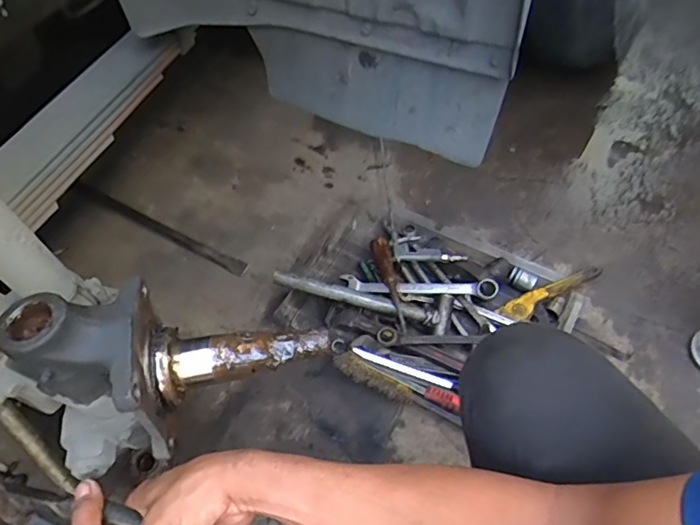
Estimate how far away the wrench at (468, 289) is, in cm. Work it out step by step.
Edge pixels: (347, 285), (498, 289)
True size parallel to the image plane ≈ 27.2 cm
Size in pixels = sqrt((498 - 347)^2 + (289 - 285)^2) = 151 px
Focal length ≈ 530 px
Depth = focal length * true size / size in pixels = 530 * 27.2 / 151 = 95.5 cm
